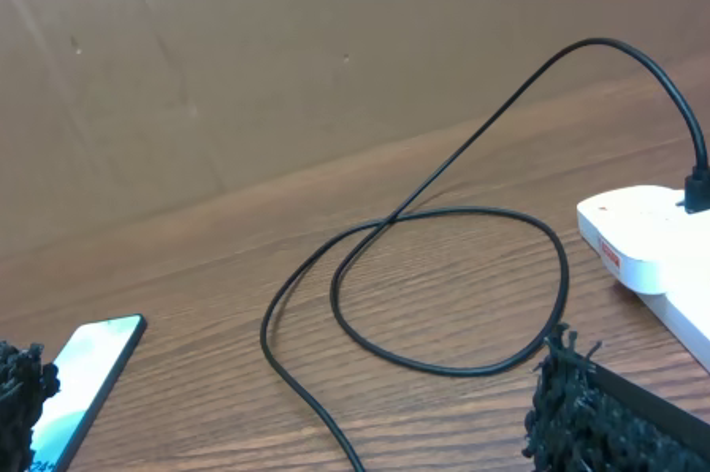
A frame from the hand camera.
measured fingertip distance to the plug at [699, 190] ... 275 mm
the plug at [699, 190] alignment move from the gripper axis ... right 212 mm, down 42 mm
